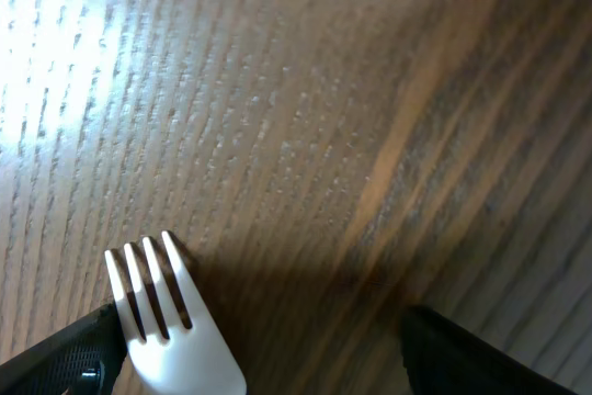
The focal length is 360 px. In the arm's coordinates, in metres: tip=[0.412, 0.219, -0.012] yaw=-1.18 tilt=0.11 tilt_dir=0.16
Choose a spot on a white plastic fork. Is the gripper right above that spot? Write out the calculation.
White plastic fork: at (185, 363)
Going straight down, the gripper lands at: (256, 321)
Error right in the image ≈ -0.018 m
Error up in the image ≈ -0.008 m
Image right, in the arm's axes = (cos(yaw), sin(yaw)) = (cos(-1.18), sin(-1.18)) = (0.381, -0.925)
Image up, in the arm's axes = (-sin(yaw), cos(yaw)) = (0.925, 0.381)
Move = error right × image right + error up × image up = -0.018 × (0.381, -0.925) + (-0.008) × (0.925, 0.381) = (-0.014, 0.014) m
Target = tip + move = (0.412, 0.219) + (-0.014, 0.014) = (0.398, 0.233) m
Length of the move = √((-0.014)² + 0.014²) = 0.01980 m
Lined up (within 0.02 m)? 0.01980 < 0.02, so yes
